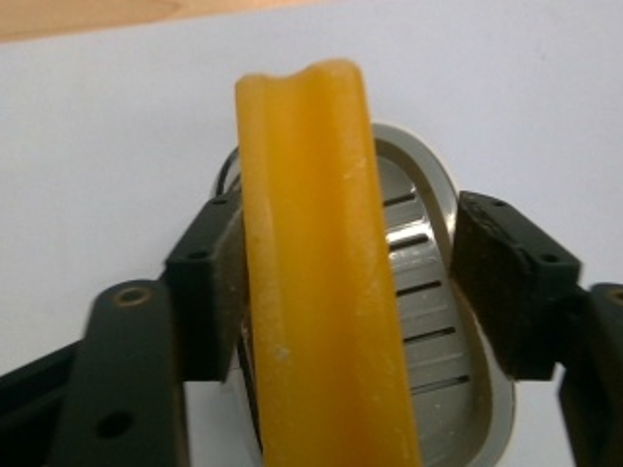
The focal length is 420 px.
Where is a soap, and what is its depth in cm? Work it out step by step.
Location: (331, 370)
Endpoints: (250, 280), (389, 261)
Apparent span = √((389 − 250)² + (280 − 261)²) = 140 px
True span ≈ 3.0 cm
Distance from the camera = focal length × true span ÷ apparent span = 420 × 3.0 ÷ 140 = 9.0 cm
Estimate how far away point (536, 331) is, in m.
0.080
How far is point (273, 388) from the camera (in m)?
0.085
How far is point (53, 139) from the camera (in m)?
0.183
